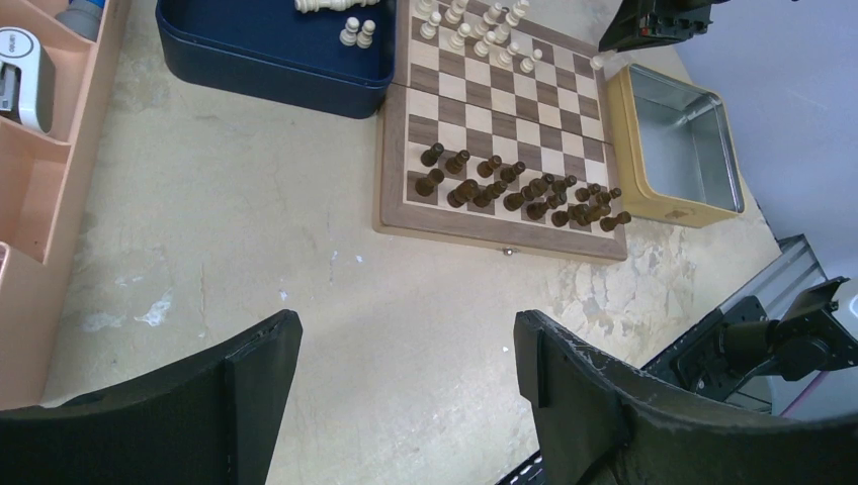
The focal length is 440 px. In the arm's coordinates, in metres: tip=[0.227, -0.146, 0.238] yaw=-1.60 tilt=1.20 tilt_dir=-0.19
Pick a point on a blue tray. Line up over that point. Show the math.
Blue tray: at (317, 70)
Spot straight below the gripper: (312, 365)
Error right in the image ≈ -0.028 m
Error up in the image ≈ 0.229 m
Image right, in the arm's axes = (cos(yaw), sin(yaw)) = (cos(-1.60), sin(-1.60)) = (-0.029, -1.000)
Image up, in the arm's axes = (-sin(yaw), cos(yaw)) = (1.000, -0.029)
Move = error right * image right + error up * image up = -0.028 * (-0.029, -1.000) + 0.229 * (1.000, -0.029) = (0.230, 0.021) m
New position = tip + move = (0.227, -0.146) + (0.230, 0.021) = (0.457, -0.125) m
Length of the move = sqrt(0.230^2 + 0.021^2) = 0.231 m
Lined up before moving (within 0.02 m)? 0.231 >= 0.02, so no
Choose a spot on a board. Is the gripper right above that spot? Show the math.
Board: at (465, 103)
Spot straight below the gripper: (312, 365)
Error right in the image ≈ 0.124 m
Error up in the image ≈ 0.262 m
Image right, in the arm's axes = (cos(yaw), sin(yaw)) = (cos(-1.60), sin(-1.60)) = (-0.029, -1.000)
Image up, in the arm's axes = (-sin(yaw), cos(yaw)) = (1.000, -0.029)
Move = error right * image right + error up * image up = 0.124 * (-0.029, -1.000) + 0.262 * (1.000, -0.029) = (0.258, -0.132) m
New position = tip + move = (0.227, -0.146) + (0.258, -0.132) = (0.485, -0.278) m
Length of the move = sqrt(0.258^2 + (-0.132)^2) = 0.290 m
Lined up (within 0.02 m)? 0.290 >= 0.02, so no
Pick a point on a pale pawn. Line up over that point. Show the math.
Pale pawn: at (430, 27)
Spot straight below the gripper: (312, 365)
Error right in the image ≈ 0.081 m
Error up in the image ≈ 0.337 m
Image right, in the arm's axes = (cos(yaw), sin(yaw)) = (cos(-1.60), sin(-1.60)) = (-0.029, -1.000)
Image up, in the arm's axes = (-sin(yaw), cos(yaw)) = (1.000, -0.029)
Move = error right * image right + error up * image up = 0.081 * (-0.029, -1.000) + 0.337 * (1.000, -0.029) = (0.335, -0.091) m
New position = tip + move = (0.227, -0.146) + (0.335, -0.091) = (0.562, -0.237) m
Length of the move = sqrt(0.335^2 + (-0.091)^2) = 0.347 m
Lined up before moving (within 0.02 m)? 0.347 >= 0.02, so no
